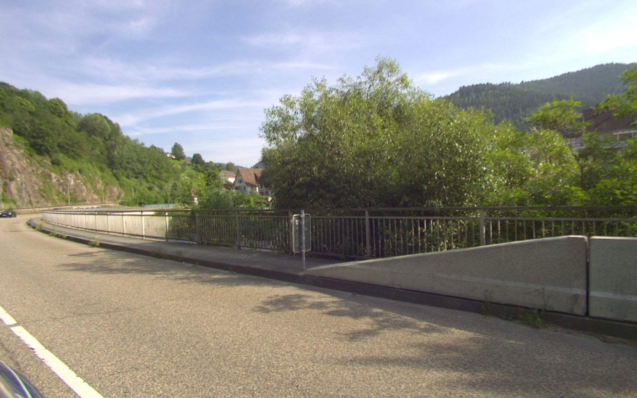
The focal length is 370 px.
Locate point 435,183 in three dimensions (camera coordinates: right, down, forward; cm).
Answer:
(225, -28, 716)

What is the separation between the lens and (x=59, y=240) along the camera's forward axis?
65.8ft

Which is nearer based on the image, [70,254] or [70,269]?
[70,269]

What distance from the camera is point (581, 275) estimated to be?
4419 millimetres

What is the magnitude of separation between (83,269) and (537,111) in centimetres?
1063

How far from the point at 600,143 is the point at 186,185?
38.1ft

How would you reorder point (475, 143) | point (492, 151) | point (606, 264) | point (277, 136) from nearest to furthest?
point (606, 264), point (492, 151), point (475, 143), point (277, 136)

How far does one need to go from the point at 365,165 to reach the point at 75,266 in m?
8.35

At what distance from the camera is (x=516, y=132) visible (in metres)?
5.83

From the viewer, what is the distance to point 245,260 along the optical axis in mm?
9356

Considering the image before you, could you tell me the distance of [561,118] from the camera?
541 cm

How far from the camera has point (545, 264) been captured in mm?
4664

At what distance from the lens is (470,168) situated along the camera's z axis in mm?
7183

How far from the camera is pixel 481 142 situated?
23.9ft

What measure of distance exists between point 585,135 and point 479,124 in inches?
80.9

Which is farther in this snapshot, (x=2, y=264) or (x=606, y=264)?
(x=2, y=264)

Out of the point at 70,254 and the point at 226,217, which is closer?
the point at 226,217

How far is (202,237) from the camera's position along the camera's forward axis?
13425 millimetres

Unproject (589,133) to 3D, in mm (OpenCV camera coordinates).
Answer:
(3729, -881, 5121)

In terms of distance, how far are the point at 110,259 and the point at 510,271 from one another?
37.2ft

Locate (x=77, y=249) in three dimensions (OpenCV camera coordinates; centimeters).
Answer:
(-989, 202, 1519)

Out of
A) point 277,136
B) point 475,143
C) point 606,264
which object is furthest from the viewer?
point 277,136

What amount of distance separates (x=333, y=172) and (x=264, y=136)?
2341 mm
